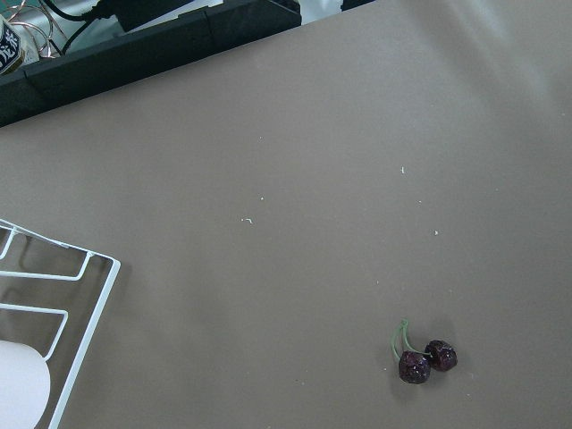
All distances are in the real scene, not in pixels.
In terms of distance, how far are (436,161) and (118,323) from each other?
0.348 meters

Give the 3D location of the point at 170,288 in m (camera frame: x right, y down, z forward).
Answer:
(-0.108, 0.067, 0.388)

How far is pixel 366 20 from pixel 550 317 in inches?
14.47

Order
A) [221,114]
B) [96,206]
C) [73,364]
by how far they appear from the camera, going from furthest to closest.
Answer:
[221,114]
[96,206]
[73,364]

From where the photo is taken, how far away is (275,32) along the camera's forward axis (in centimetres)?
47.7

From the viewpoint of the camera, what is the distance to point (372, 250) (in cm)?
40.1

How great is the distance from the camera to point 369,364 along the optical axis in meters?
0.371

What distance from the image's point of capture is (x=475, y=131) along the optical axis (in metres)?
0.439

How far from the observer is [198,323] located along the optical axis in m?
0.379

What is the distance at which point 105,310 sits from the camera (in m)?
0.381

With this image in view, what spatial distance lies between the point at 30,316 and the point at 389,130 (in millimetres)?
391

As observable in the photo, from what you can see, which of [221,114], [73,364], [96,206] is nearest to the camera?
[73,364]

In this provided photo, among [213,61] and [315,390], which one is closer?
[315,390]

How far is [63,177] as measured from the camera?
1.372 feet

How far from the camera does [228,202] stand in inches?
16.26

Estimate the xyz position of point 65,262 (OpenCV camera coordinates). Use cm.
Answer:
(-20.8, 4.3, 39.2)

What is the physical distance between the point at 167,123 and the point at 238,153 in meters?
0.082

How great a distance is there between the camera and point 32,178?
0.417m

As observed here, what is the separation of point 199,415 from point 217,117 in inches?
11.33

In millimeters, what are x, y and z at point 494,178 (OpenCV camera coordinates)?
(212, -39, 424)

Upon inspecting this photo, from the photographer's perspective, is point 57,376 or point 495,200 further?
point 495,200

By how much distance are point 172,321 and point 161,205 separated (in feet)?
0.372

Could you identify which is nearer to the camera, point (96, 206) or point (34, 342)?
point (34, 342)
